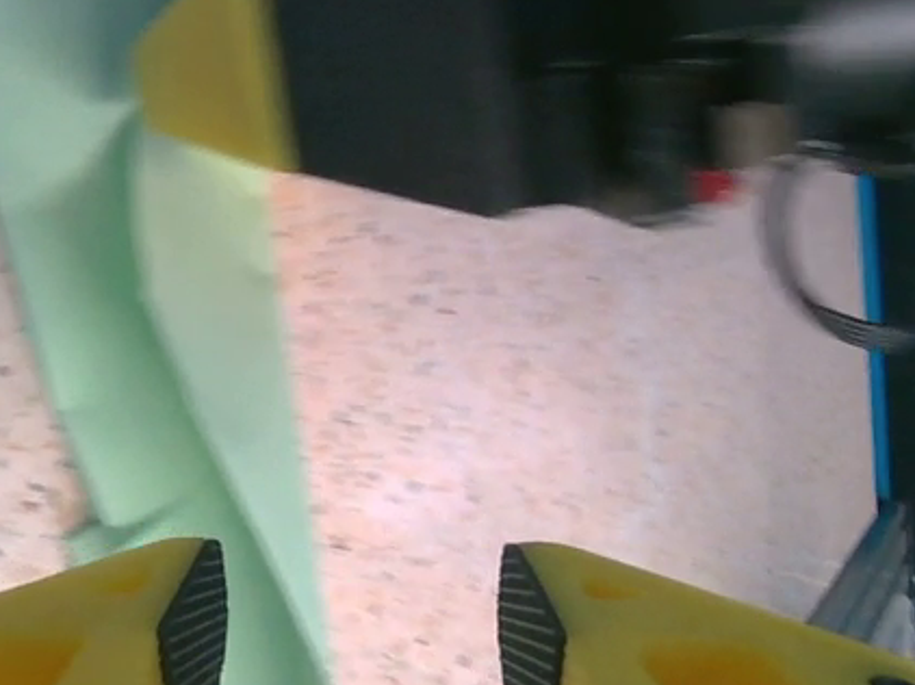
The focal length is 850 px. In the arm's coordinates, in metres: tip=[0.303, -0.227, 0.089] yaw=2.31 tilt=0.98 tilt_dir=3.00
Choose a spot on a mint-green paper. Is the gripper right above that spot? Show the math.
Mint-green paper: pixel (137, 233)
Where the gripper would land: (29, 494)
Offset right in the picture ≈ 0.020 m
Offset up in the picture ≈ 0.047 m
Picture right, in the arm's axes = (cos(yaw), sin(yaw)) = (cos(2.31), sin(2.31)) = (-0.674, 0.739)
Picture up, in the arm's axes = (-sin(yaw), cos(yaw)) = (-0.739, -0.674)
Move = offset right × picture right + offset up × picture up = 0.020 × (-0.674, 0.739) + 0.047 × (-0.739, -0.674) = (-0.048, -0.017) m
Goal = tip + move = (0.303, -0.227) + (-0.048, -0.017) = (0.255, -0.244) m
Distance to move = √((-0.048)² + (-0.017)²) = 0.051 m
Lined up (within 0.02 m)? 0.051 ≥ 0.02, so no
